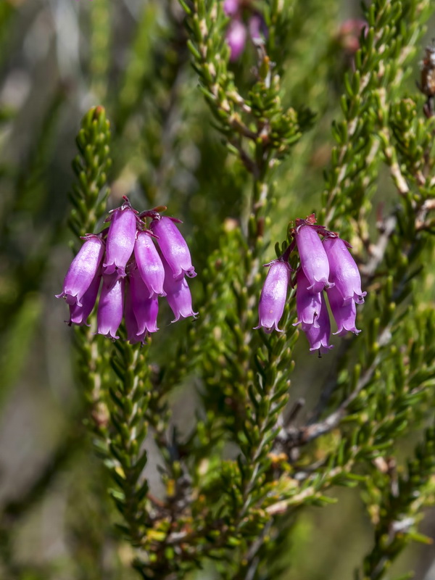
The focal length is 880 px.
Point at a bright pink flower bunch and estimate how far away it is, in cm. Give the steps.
Position in the image: (130, 274)
Edge pixels: (68, 323), (180, 222)
Size in pixels = √((180 − 68)² + (323 − 222)²) = 151 px
True size ≈ 1.9 cm
Depth = focal length × true size ÷ size in pixels = 880 × 1.9 ÷ 151 = 11.1 cm
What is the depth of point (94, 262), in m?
0.11
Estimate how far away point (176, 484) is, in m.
0.14
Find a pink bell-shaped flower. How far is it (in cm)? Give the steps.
Position in the image: (119, 242)
Edge pixels: (109, 284), (127, 200)
Size in pixels = √((127 − 109)² + (284 − 200)²) = 86 px
True size ≈ 1.1 cm
Depth = focal length × true size ÷ size in pixels = 880 × 1.1 ÷ 86 = 11.3 cm
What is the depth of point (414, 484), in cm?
14.1
